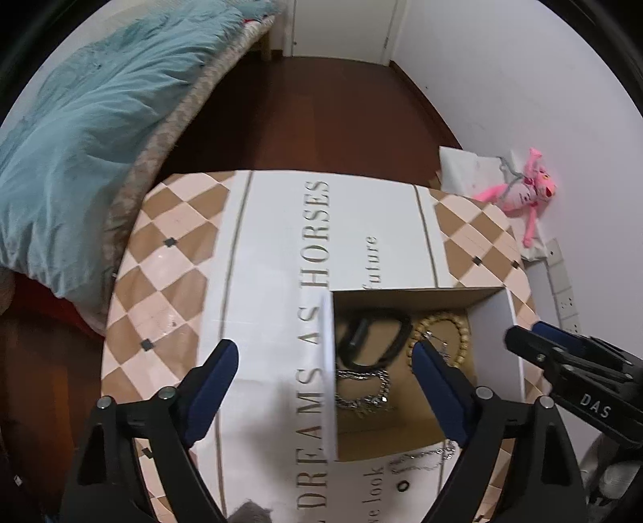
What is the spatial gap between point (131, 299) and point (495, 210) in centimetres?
53.3

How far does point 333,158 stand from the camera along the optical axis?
0.964 metres

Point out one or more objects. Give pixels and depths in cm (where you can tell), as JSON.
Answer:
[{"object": "worktop", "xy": [161, 262], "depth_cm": 23.6}, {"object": "black band", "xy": [374, 336]}, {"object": "little open box", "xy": [496, 342], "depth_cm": 19.5}, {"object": "beads", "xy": [440, 334], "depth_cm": 23.7}]

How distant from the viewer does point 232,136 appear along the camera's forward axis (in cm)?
96.5

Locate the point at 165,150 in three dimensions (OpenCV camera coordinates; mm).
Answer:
(-311, -242, 365)

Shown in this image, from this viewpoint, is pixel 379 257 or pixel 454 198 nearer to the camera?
pixel 379 257

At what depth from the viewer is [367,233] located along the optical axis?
277 mm

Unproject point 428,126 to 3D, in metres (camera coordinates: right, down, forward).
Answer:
(0.628, -0.878, 1.191)

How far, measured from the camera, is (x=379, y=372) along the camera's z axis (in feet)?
0.706

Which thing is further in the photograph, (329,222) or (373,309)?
(329,222)

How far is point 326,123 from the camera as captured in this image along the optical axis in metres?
1.065

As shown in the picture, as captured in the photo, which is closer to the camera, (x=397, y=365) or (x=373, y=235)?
(x=397, y=365)

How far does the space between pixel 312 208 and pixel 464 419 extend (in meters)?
0.262

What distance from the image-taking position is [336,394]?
20.3cm

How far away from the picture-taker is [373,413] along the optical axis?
0.658 feet

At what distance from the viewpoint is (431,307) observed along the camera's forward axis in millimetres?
225

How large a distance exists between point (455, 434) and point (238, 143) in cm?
117.8

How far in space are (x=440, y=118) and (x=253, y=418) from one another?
1590 mm
